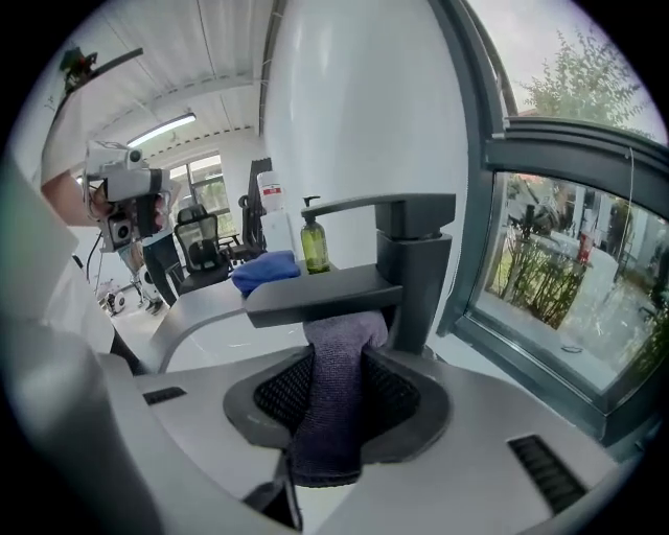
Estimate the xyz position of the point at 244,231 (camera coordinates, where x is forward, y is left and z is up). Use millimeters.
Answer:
(1901, 1247, 510)

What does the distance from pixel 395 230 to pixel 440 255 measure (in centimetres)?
3.7

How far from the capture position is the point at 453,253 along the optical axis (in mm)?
373

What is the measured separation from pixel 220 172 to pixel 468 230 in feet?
15.468

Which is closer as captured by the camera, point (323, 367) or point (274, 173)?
point (323, 367)

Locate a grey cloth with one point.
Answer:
(332, 418)

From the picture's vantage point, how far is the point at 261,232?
2.006 meters

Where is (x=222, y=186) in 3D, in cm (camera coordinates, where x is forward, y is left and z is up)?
(319.3, 290.9, 210.0)

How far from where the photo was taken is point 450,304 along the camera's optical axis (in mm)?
454

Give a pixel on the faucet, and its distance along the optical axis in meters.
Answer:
(413,251), 0.089 meters

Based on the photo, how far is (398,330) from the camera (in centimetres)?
11.7

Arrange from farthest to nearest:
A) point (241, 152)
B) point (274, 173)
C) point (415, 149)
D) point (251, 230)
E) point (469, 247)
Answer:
point (241, 152) → point (251, 230) → point (274, 173) → point (469, 247) → point (415, 149)

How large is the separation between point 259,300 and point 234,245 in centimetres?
264.2

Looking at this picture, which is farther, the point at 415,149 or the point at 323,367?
the point at 415,149

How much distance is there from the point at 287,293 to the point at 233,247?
243.9cm

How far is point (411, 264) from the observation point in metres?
0.093

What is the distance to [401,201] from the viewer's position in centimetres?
7.7

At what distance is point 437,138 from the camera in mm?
245

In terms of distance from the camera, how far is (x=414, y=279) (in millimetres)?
98
